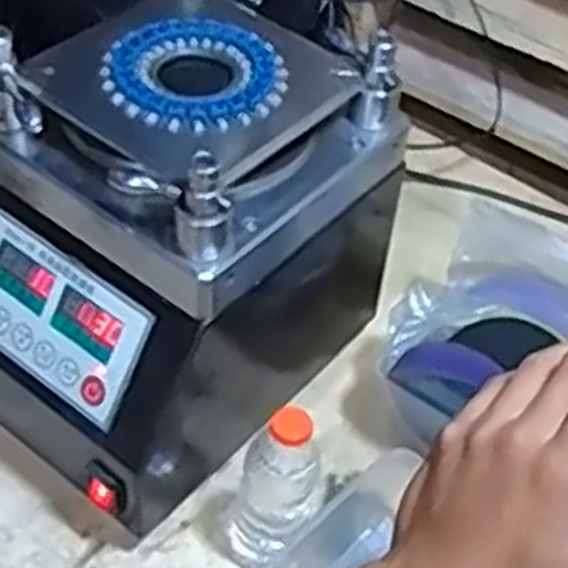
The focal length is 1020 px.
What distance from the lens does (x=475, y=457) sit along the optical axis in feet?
1.584

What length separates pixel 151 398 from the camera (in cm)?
65.2

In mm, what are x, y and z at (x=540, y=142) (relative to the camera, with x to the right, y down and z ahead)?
(290, -159, 1141)

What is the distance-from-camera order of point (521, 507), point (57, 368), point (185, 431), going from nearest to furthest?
point (521, 507) < point (57, 368) < point (185, 431)

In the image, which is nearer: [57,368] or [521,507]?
[521,507]

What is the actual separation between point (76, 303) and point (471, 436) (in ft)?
1.000

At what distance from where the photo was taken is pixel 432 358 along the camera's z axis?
2.437 feet

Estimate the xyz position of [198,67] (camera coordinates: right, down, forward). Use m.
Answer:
(-0.057, -0.146, 0.689)

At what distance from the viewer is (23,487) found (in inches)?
30.57

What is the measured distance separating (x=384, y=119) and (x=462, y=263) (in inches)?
5.97

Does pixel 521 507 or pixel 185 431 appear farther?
pixel 185 431

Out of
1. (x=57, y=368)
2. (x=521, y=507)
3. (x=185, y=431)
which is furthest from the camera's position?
(x=185, y=431)

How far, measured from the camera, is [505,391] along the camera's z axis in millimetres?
499

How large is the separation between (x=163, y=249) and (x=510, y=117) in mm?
646

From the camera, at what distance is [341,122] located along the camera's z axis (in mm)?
700

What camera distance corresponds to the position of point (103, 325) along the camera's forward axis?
673 millimetres

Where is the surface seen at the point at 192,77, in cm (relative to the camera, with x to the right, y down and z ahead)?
(-6.1, -13.9, 69.0)

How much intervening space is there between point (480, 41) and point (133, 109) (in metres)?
0.610

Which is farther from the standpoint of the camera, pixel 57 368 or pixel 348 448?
pixel 348 448

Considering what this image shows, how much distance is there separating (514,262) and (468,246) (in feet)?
0.140

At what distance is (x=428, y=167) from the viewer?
1.067 m

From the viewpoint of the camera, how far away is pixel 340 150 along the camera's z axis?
2.270ft

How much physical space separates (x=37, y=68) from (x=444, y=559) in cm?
39.8
